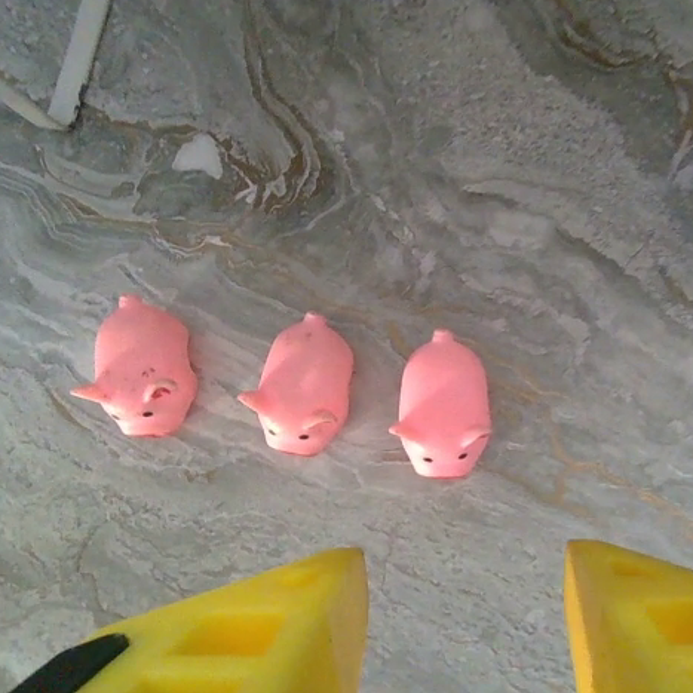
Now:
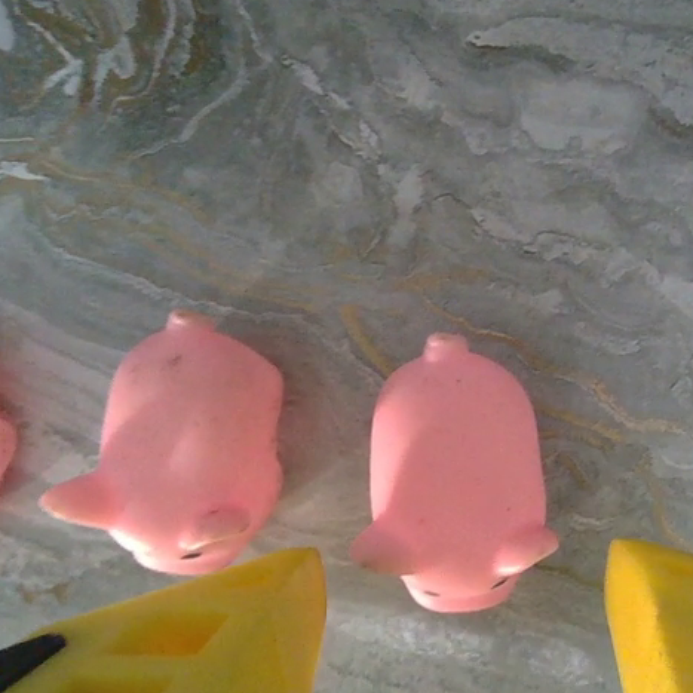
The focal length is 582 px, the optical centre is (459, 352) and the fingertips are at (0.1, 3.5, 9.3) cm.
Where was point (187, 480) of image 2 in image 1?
[308, 394]
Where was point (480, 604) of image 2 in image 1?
[453, 472]
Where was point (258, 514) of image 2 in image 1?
[338, 422]
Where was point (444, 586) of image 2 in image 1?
[434, 455]
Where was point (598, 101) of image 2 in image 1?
[529, 223]
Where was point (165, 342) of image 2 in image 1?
[303, 326]
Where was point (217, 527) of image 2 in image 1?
[322, 418]
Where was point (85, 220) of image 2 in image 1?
[249, 268]
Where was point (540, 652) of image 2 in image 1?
[485, 519]
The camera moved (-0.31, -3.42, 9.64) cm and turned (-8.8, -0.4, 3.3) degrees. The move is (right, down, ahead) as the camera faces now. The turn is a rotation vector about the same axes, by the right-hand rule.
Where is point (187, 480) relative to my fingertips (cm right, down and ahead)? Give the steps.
Match in image 1: (308, 394)
Lens distortion: small
Without the rotation = (308, 394) rotated by (8.8, 0.4, -3.3) degrees = (312, 313)
Parallax in y = 313 − 480 = -167 px
Pixels from centre = 313 − 352 = -39 px
Depth = (focal length × move down − pixels from centre × move ahead) ÷ parallax = (582 × (-3.42) − (-39) × 9.64) ÷ (-167) = (-1990.44 − (-375.96)) ÷ (-167) = -1614.48 ÷ (-167) = 9.7 cm
Right of the camera = (x − centre x) × depth ÷ focal length = (187 − 459) × 9.7 ÷ 582 = -4.5 cm
Down from the camera = (y − centre y) × depth ÷ focal length = (480 − 352) × 9.7 ÷ 582 = 2.1 cm
Offset = (right, down, depth) − fingertips = (-4.5, 2.1, 9.7) − (0.1, 3.5, 9.3) = (-4.6, -1.4, 0.4) cm
Between the fingers? maybe
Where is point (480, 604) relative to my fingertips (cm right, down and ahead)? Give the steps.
Match in image 1: (453, 472)
Lens distortion: small
Without the rotation = (453, 472) rotated by (8.8, 0.4, -3.3) degrees = (461, 381)
Parallax in y = 381 − 604 = -223 px
Pixels from centre = 381 − 352 = 29 px
Depth = (focal length × move down − pixels from centre × move ahead) ÷ parallax = (582 × (-3.42) − 29 × 9.64) ÷ (-223) = (-1990.44 − 279.56) ÷ (-223) = -2270 ÷ (-223) = 10.2 cm
Right of the camera = (x − centre x) × depth ÷ focal length = (480 − 459) × 10.2 ÷ 582 = 0.4 cm
Down from the camera = (y − centre y) × depth ÷ focal length = (604 − 352) × 10.2 ÷ 582 = 4.4 cm
Offset = (right, down, depth) − fingertips = (0.4, 4.4, 10.2) − (0.1, 3.5, 9.3) = (0.3, 0.9, 0.9) cm
Between the fingers? maybe
